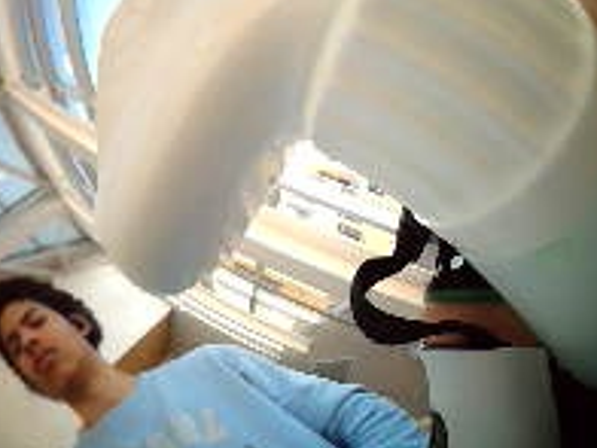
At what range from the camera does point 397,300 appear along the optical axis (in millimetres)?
1183

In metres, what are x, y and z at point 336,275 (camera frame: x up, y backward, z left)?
(-0.275, -1.248, -0.199)

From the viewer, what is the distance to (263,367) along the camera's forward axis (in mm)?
399

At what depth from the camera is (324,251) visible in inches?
54.83

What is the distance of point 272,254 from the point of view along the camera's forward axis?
133.2 centimetres

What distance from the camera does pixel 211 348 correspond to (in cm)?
41.2

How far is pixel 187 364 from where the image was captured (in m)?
0.39

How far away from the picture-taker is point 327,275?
1266 mm

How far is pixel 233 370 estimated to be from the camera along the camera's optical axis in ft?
1.24

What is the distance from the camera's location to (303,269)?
1309 millimetres
